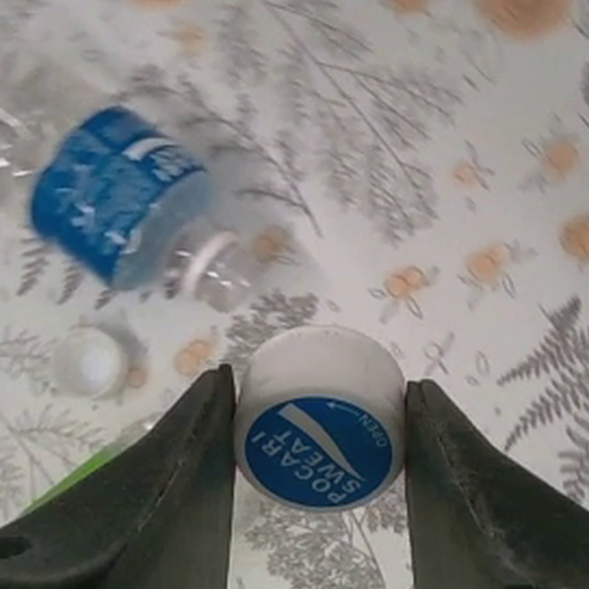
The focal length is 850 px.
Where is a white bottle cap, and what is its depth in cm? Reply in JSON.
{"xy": [321, 403], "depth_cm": 13.5}
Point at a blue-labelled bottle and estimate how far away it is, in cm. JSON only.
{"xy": [81, 161], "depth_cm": 32.8}
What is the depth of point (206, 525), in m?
0.108
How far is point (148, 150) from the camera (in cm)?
33.1
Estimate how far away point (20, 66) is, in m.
0.410
